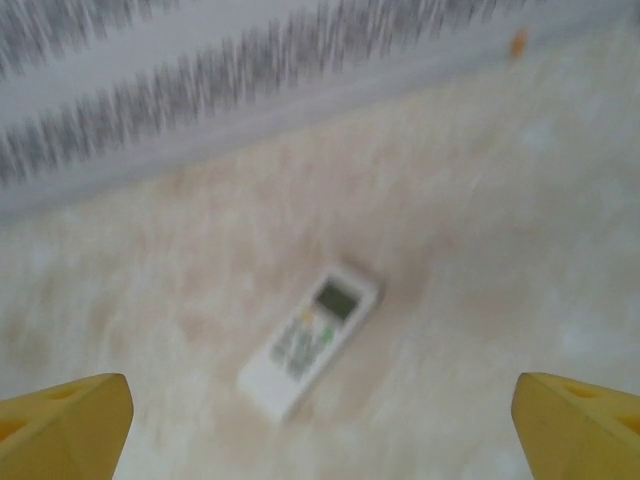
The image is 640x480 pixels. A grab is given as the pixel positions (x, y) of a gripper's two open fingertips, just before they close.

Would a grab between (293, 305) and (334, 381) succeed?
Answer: Yes

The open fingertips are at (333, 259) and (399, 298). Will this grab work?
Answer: No

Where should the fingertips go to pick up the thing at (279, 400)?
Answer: [[285, 315], [348, 364]]

